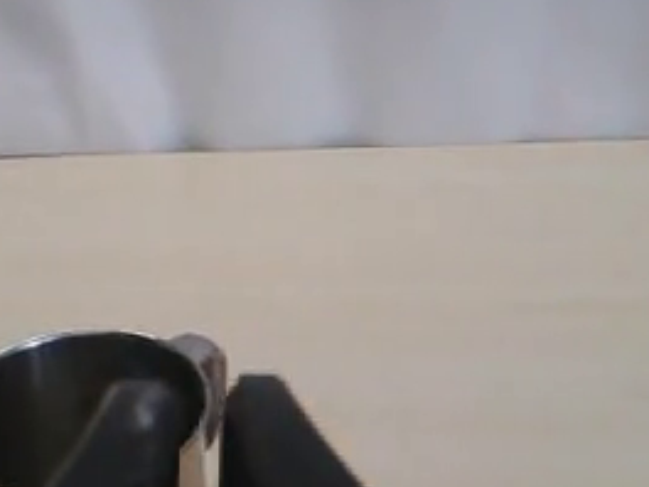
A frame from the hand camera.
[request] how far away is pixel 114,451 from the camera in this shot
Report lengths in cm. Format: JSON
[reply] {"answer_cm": 9.7}
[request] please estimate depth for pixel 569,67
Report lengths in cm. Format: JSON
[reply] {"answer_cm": 69.8}
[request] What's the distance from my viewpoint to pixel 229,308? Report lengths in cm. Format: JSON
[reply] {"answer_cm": 56.8}
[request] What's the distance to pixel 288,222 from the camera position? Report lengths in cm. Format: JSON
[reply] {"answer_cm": 64.6}
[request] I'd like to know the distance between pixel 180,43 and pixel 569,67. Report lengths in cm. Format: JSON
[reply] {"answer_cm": 21.7}
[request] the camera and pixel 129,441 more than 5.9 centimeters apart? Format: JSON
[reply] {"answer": true}
